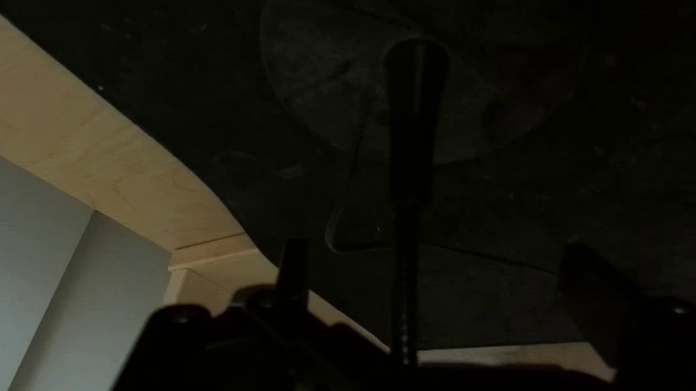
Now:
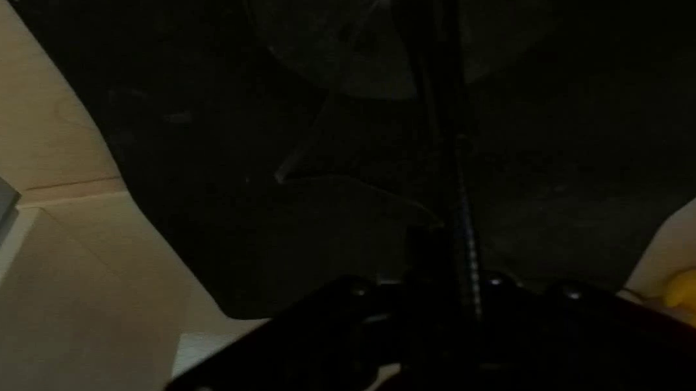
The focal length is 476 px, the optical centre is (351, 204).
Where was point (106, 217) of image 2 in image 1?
[246, 270]
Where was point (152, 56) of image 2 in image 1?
[241, 117]
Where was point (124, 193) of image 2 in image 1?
[255, 248]
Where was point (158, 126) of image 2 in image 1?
[268, 184]
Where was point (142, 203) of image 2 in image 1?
[275, 255]
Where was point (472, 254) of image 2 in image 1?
on the gripper
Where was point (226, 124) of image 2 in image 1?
[338, 173]
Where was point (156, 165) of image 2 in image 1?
[278, 220]
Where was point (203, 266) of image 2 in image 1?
[351, 305]
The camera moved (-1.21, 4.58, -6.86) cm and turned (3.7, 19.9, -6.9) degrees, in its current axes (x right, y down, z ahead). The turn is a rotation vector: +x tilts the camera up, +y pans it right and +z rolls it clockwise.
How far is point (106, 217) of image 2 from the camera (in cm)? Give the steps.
Match in image 1: (246, 270)
Lens distortion: small
Corrected for the turn = (246, 270) rotated by (-3.7, -19.9, 6.9) degrees = (36, 289)
Parallax in y = 289 − 217 = 72 px
Pixels from centre = 289 − 204 = 85 px
Depth = (focal length × move down − pixels from centre × move ahead) ÷ parallax = (476 × 4.58 − 85 × (-6.86)) ÷ 72 = (2180.08 − (-583.1)) ÷ 72 = 2763.18 ÷ 72 = 38.4 cm
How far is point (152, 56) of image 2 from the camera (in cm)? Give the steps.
Match in image 1: (241, 117)
Lens distortion: small
Corrected for the turn = (241, 117) rotated by (-3.7, -19.9, 6.9) degrees = (58, 112)
Parallax in x = 58 − 152 = -94 px
Pixels from centre = 58 − 351 = -293 px
Depth = (focal length × move right − pixels from centre × move ahead) ÷ parallax = (476 × (-1.21) − (-293) × (-6.86)) ÷ (-94) = (-575.96 − 2009.98) ÷ (-94) = -2585.94 ÷ (-94) = 27.5 cm
